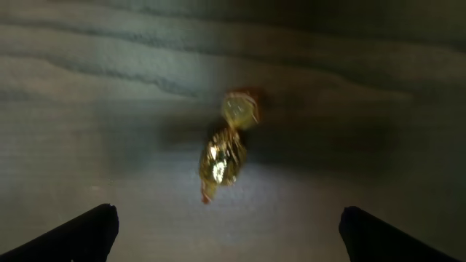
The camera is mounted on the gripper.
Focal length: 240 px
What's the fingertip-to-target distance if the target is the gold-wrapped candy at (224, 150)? 25 millimetres
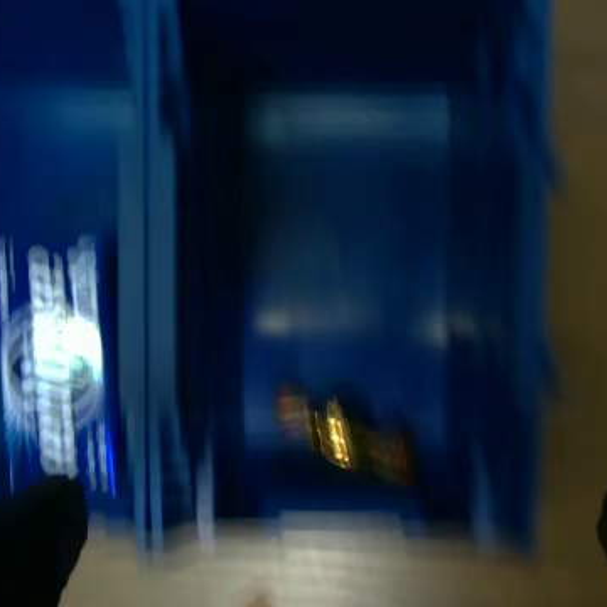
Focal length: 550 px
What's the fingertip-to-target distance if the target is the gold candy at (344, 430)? 119 millimetres
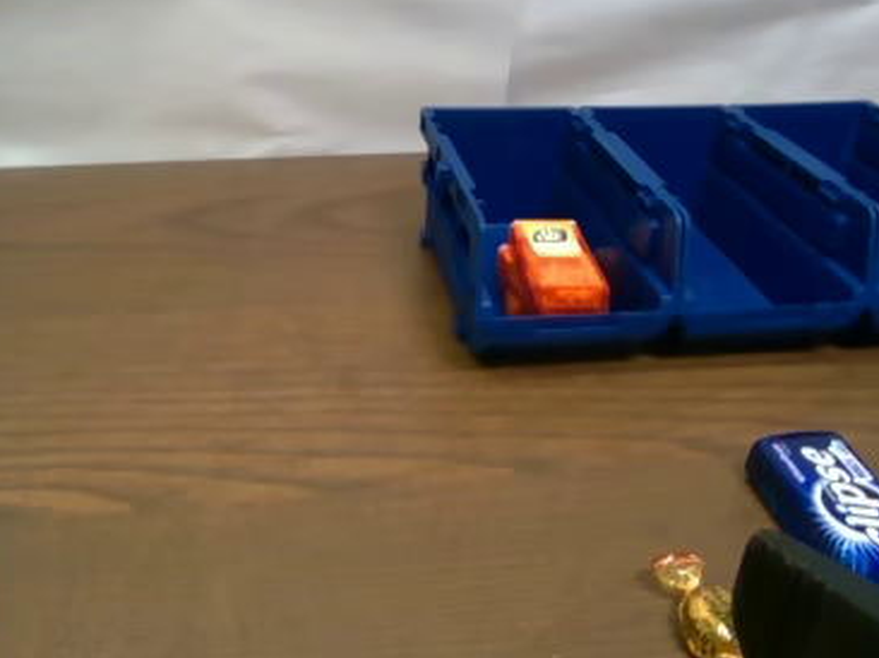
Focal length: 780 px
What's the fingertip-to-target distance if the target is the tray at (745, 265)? 444 millimetres
